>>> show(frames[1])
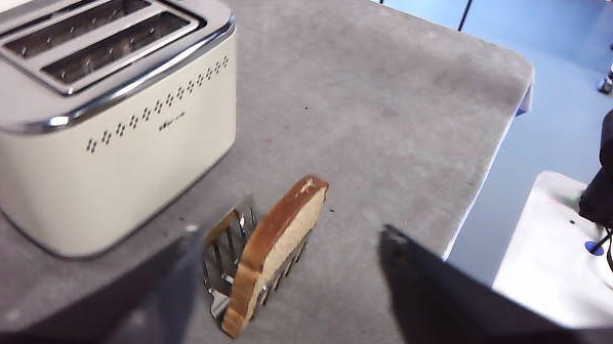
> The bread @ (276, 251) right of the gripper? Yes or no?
no
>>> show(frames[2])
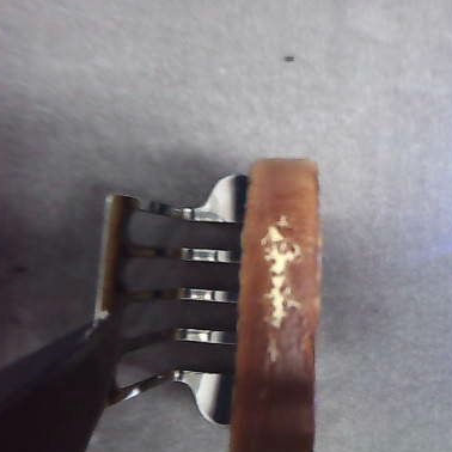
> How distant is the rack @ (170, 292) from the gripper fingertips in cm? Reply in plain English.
The rack @ (170, 292) lies roughly 14.2 centimetres from the fingertips.
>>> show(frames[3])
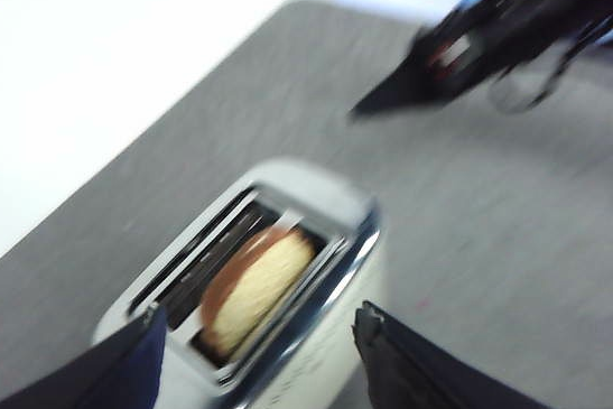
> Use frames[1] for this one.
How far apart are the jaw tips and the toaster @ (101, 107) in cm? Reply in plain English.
The distance from the fingertips to the toaster @ (101, 107) is 27.2 centimetres.
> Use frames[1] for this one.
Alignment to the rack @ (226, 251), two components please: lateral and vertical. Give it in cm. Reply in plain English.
Centering the claw on the rack @ (226, 251) means moving it 6.8 centimetres to the left and 19.5 centimetres down.
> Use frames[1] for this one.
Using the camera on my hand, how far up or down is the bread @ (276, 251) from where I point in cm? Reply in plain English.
For the arm to point straight at the bread @ (276, 251), its up/down shift in the gripper's own frame is 12.0 centimetres down.
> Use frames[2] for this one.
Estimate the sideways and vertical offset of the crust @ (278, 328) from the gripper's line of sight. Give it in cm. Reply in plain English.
Centering the claw on the crust @ (278, 328) means moving it 0.6 centimetres to the left and 0.9 centimetres up.
